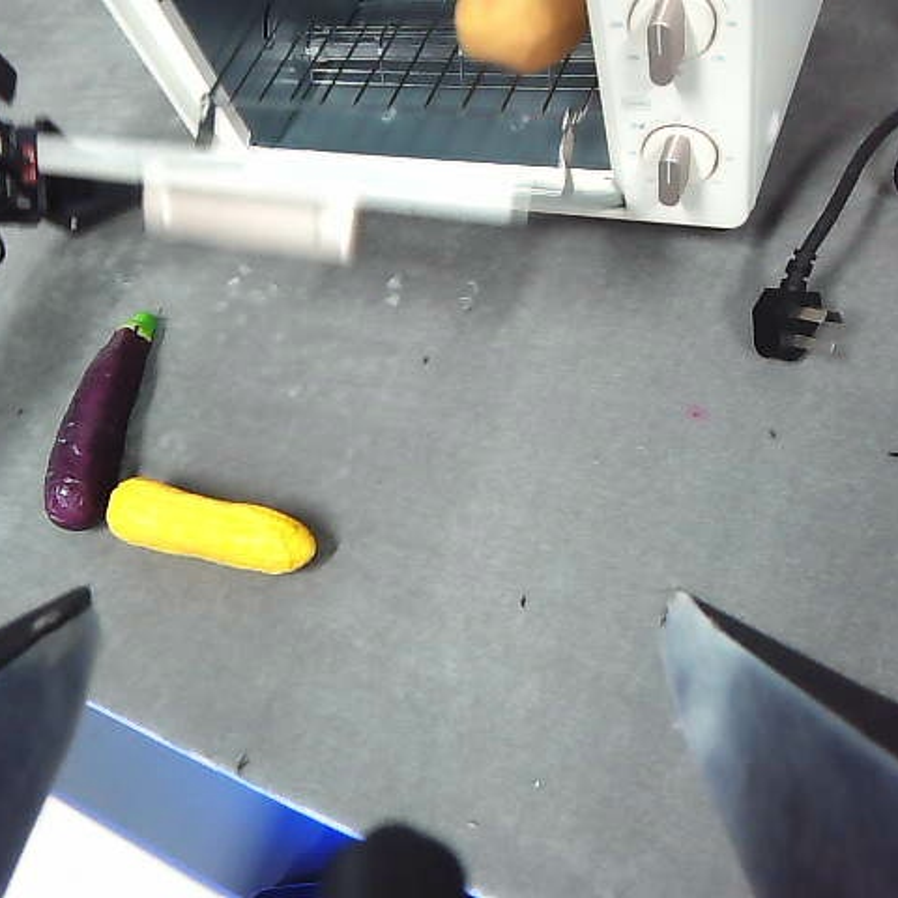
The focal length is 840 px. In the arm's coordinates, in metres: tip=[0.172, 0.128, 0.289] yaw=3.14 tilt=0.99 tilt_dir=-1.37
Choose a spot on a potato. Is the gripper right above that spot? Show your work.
Potato: at (522, 36)
Going straight down, the gripper lands at: (564, 862)
Gap right in the picture: about 0.034 m (measured parallel to the ground, though from here the point appears left of the landing spot)
Gap up in the picture: about 0.314 m
Picture right, in the arm's axes = (cos(yaw), sin(yaw)) = (cos(3.14), sin(3.14)) = (-1.000, 0.002)
Picture up, in the arm's axes = (-sin(yaw), cos(yaw)) = (-0.002, -1.000)
Move = gap right * picture right + gap up * picture up = 0.034 * (-1.000, 0.002) + 0.314 * (-0.002, -1.000) = (-0.035, -0.314) m
Target = tip + move = (0.172, 0.128) + (-0.035, -0.314) = (0.137, -0.186) m
Length of the move = sqrt((-0.035)^2 + (-0.314)^2) = 0.316 m
Lined up (within 0.02 m)? 0.316 >= 0.02, so no
